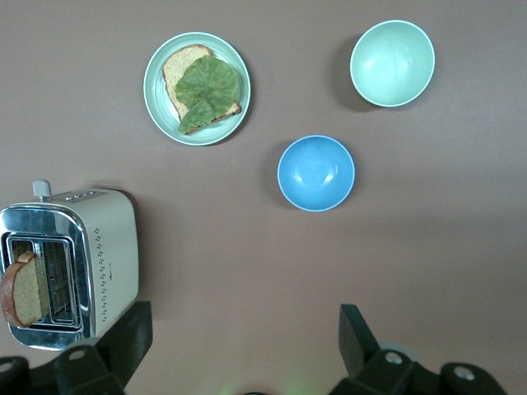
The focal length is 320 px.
From this photo, how wide is the green plate seen at x=161, y=110?
Answer: 7.8 in
In this image, is the blue bowl seen at x=315, y=164 narrower than 8 in? Yes or no?
Answer: Yes
How far back from the lens is the green bowl seen at x=392, y=63?
Answer: 22.0 in
For the log: distance between the blue bowl seen at x=315, y=164 and the green bowl seen at x=392, y=63?
Answer: 8.7 in
How far is the green plate seen at x=161, y=110 from where the picture was taken?
Answer: 23.7 in
Could you estimate how far the blue bowl seen at x=315, y=164 is from the camera?
Answer: 23.7 in
